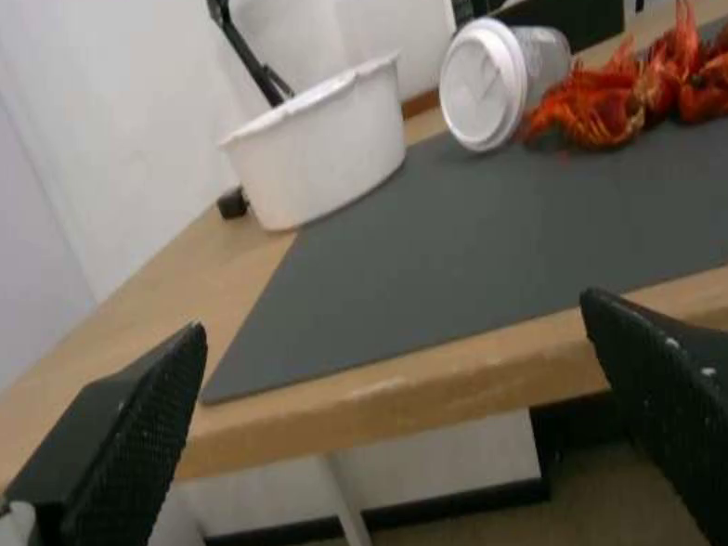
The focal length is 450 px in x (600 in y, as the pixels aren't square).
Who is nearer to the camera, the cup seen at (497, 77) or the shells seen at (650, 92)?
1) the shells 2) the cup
1

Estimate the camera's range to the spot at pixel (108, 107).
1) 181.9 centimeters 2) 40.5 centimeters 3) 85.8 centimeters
3

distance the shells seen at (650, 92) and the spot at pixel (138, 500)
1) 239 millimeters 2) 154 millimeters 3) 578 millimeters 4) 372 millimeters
4

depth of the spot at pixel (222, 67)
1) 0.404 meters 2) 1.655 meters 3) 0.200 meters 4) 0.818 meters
4

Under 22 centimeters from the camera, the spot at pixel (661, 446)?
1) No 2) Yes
2

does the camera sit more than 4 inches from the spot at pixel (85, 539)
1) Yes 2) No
2

